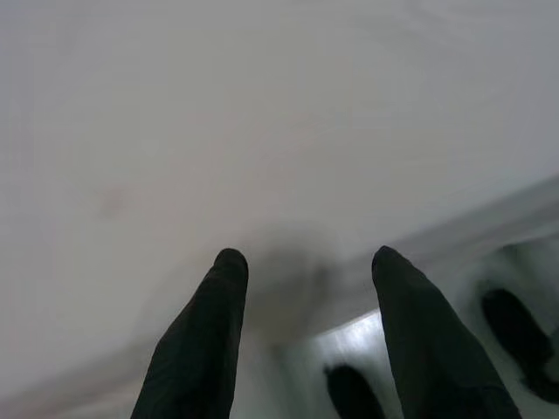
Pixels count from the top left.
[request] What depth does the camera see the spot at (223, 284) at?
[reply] 0.082 m
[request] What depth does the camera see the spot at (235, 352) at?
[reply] 0.074 m
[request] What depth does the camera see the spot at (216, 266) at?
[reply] 0.093 m
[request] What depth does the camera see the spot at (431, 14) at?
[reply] 0.288 m
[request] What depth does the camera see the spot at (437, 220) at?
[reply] 0.267 m
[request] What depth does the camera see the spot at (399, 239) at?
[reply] 0.261 m
